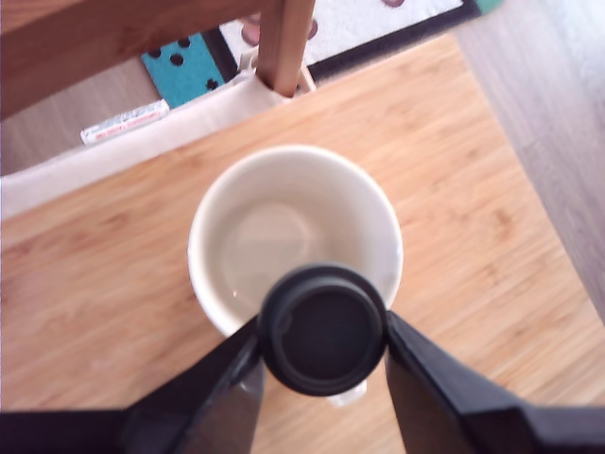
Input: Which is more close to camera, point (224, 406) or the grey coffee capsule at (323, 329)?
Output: point (224, 406)
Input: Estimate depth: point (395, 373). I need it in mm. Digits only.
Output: 112
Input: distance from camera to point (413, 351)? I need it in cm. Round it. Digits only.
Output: 10
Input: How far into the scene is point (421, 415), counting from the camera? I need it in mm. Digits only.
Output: 95
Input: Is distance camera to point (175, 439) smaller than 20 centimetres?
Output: yes
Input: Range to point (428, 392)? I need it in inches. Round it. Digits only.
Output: 4
